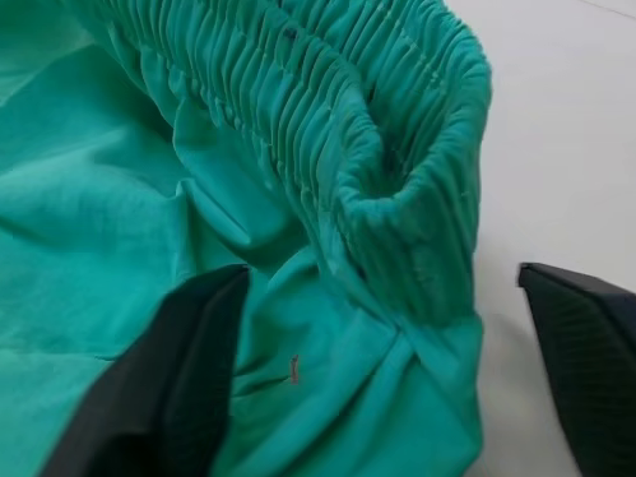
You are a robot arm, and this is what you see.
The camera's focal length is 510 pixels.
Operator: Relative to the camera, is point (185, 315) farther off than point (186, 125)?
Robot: no
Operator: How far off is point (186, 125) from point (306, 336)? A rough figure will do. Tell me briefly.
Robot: Close to 61 millimetres.
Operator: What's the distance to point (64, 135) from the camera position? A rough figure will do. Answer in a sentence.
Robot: I'd estimate 138 millimetres.
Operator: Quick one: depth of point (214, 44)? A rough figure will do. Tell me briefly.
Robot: About 109 millimetres.
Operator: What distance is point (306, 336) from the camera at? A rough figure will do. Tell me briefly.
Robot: About 97 millimetres from the camera.
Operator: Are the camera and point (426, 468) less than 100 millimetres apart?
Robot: yes
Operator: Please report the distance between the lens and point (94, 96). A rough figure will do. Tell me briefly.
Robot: Estimated at 146 millimetres.
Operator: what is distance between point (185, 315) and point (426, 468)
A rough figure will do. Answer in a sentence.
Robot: It comes to 42 millimetres.
